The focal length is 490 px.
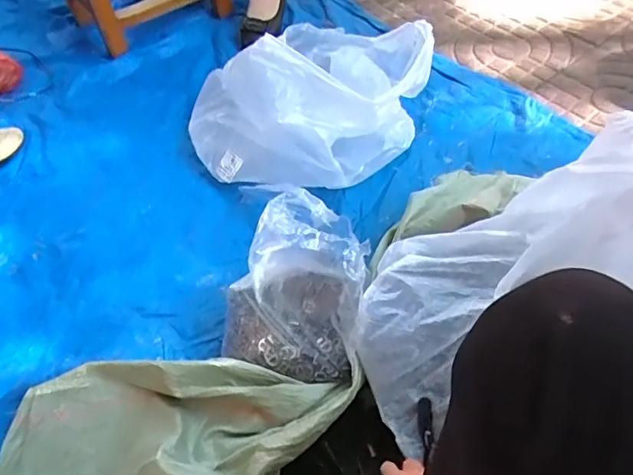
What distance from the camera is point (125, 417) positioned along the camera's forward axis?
65.9 cm

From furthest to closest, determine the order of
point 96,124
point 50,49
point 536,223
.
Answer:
1. point 50,49
2. point 96,124
3. point 536,223

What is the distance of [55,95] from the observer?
1038 millimetres

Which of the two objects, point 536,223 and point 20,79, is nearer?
point 536,223

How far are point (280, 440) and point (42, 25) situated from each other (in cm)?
113.8

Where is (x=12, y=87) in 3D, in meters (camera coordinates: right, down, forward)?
(-0.641, -0.316, 1.044)

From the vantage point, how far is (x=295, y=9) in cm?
122.0

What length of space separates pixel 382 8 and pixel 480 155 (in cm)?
49.9

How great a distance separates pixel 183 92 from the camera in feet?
3.517

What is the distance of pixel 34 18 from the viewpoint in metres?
1.184

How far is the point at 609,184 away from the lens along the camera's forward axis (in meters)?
0.480

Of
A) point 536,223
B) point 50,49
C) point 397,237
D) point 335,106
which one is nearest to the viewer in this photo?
point 536,223

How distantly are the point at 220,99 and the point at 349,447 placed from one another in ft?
2.142

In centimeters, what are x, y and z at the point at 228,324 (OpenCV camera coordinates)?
(-11.8, 11.7, 66.5)

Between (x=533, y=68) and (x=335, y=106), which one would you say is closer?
(x=335, y=106)

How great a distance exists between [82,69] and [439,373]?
980 millimetres

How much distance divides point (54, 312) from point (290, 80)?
0.524 m

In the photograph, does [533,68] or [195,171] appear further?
[533,68]

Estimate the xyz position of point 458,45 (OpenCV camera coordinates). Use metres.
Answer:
(0.312, -0.422, 1.087)

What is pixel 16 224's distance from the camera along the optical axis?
863 mm

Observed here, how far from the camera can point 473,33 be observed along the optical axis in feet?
3.633

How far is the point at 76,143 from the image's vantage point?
0.978 meters

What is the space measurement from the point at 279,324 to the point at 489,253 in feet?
0.909
